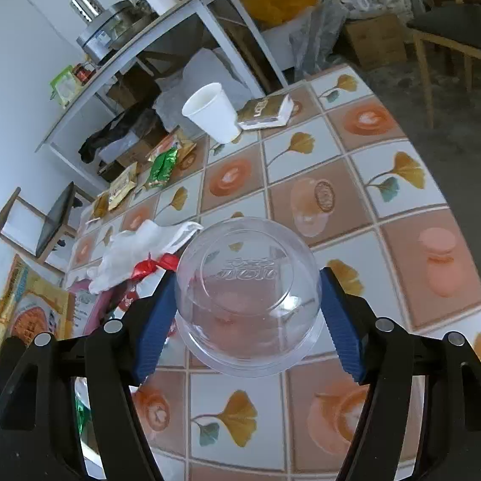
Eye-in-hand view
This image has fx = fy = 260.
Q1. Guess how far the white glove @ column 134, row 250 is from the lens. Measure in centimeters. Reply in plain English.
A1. From where the picture was taken, the white glove @ column 134, row 250 is about 29.5 cm away.

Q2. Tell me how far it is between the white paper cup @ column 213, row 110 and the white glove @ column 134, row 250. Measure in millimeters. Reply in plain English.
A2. The 3D distance between the white paper cup @ column 213, row 110 and the white glove @ column 134, row 250 comes to 222 mm.

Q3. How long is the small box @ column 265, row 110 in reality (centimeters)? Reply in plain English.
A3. The object referred to as the small box @ column 265, row 110 is roughly 8.8 cm long.

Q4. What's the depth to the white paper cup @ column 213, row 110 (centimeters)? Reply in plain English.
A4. The white paper cup @ column 213, row 110 appears at a camera distance of 35.6 cm.

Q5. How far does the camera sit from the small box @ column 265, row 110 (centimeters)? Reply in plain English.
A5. The small box @ column 265, row 110 has a depth from the camera of 35.8 cm.

